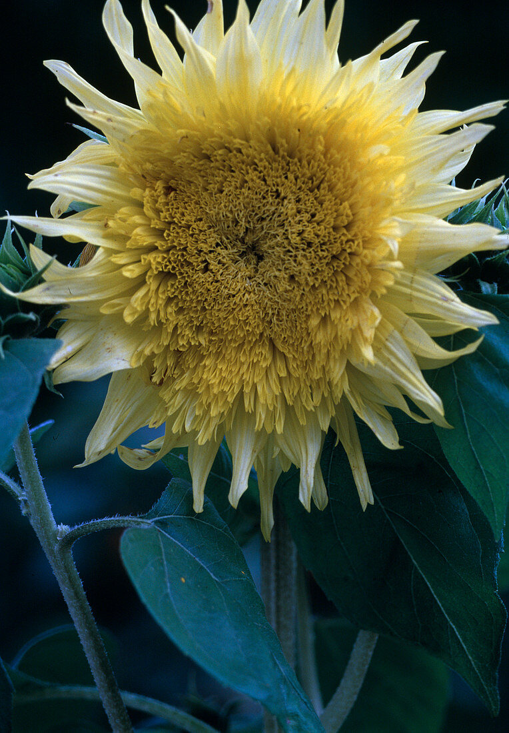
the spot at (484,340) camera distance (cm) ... 30
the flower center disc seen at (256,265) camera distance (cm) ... 32
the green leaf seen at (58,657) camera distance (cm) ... 44
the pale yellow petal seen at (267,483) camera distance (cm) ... 34
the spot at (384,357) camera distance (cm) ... 31
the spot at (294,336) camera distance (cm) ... 32
